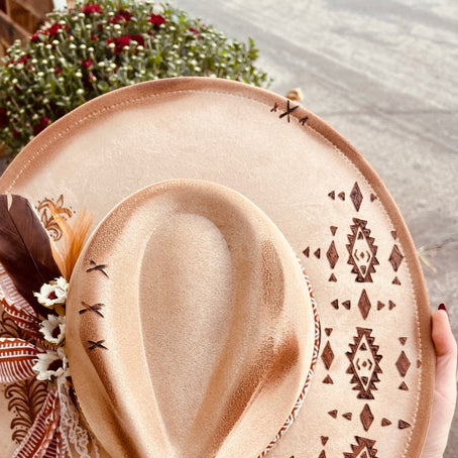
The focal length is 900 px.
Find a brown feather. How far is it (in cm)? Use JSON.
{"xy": [22, 246], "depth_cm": 62.5}
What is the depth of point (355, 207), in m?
0.667
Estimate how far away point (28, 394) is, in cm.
66.8
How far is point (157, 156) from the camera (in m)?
0.664
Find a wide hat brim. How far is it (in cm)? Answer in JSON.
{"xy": [346, 384], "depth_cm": 65.3}
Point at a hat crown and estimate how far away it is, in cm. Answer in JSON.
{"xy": [189, 331], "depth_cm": 58.1}
